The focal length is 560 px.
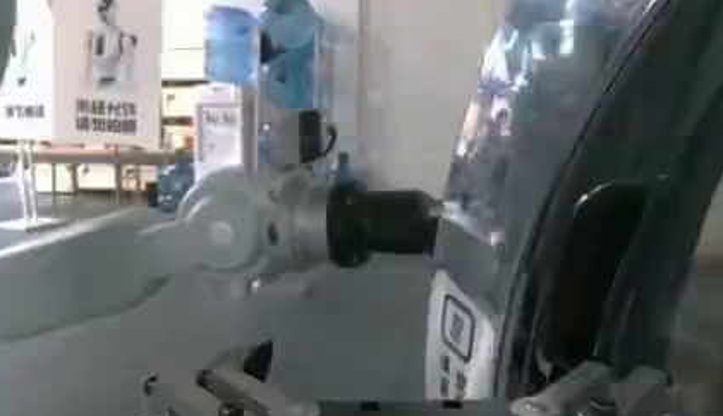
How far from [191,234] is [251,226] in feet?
0.197

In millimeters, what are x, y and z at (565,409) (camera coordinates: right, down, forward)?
(51, 50, 138)

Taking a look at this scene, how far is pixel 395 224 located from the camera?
477 millimetres

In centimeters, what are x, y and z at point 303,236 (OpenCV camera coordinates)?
(-5.1, 2.5, 49.5)

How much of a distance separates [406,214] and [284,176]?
113 millimetres

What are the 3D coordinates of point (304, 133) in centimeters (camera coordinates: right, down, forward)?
(-4.6, -6.1, 46.4)

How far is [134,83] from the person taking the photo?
233.8 cm

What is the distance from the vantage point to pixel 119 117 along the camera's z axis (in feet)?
7.737

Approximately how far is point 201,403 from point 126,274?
417 millimetres

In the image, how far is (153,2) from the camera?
229.1cm

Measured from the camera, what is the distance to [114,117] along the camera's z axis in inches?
92.75

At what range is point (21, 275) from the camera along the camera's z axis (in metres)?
0.500

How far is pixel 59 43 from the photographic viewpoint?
2.281 metres

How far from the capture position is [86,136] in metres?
2.359

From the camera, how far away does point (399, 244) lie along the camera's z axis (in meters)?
0.481

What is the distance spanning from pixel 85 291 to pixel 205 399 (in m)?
0.428
